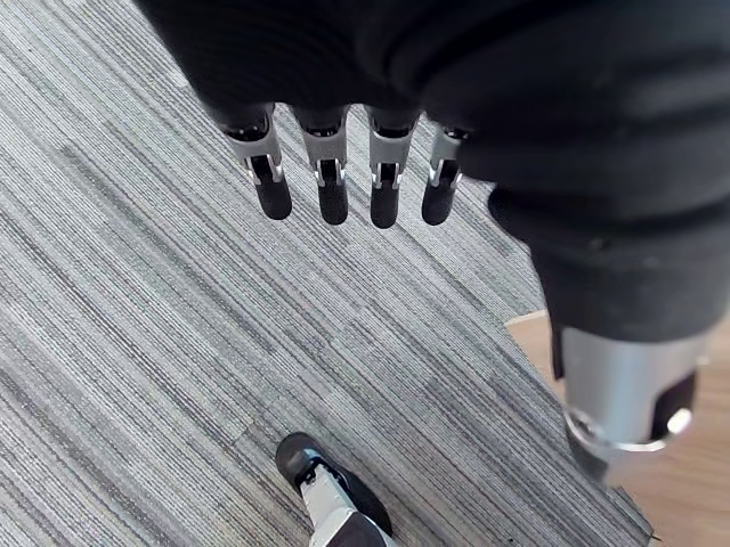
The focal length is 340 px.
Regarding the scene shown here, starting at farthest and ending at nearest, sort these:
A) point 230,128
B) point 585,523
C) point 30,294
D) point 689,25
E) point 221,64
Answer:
point 585,523, point 30,294, point 230,128, point 221,64, point 689,25

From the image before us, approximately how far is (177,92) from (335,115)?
605mm

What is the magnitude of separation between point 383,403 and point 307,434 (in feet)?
0.377

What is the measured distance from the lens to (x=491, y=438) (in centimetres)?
53.0

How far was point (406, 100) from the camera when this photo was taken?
7.0 cm

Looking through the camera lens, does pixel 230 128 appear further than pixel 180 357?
No

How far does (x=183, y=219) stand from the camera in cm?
51.5

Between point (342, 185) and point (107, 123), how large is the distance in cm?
56.9

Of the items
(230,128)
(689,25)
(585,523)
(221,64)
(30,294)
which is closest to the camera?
(689,25)

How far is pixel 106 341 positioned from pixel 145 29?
0.525 metres

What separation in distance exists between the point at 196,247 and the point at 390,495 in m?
0.447

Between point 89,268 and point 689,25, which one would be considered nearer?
point 689,25

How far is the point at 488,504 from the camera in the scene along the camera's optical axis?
504 mm

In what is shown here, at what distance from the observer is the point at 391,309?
55.1cm

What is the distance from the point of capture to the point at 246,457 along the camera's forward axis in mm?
453

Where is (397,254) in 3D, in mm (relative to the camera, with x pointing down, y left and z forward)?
(-49, -37, 581)

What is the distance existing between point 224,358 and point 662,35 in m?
0.519

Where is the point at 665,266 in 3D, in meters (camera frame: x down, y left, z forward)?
(-0.002, -0.036, 0.043)

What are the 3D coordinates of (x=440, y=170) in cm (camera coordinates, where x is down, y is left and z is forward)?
(-4.1, -2.4, 12.7)

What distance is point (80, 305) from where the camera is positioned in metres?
0.457

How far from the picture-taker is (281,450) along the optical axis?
1.479 feet

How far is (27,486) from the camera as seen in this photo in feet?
1.296

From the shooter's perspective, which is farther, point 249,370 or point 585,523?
point 585,523
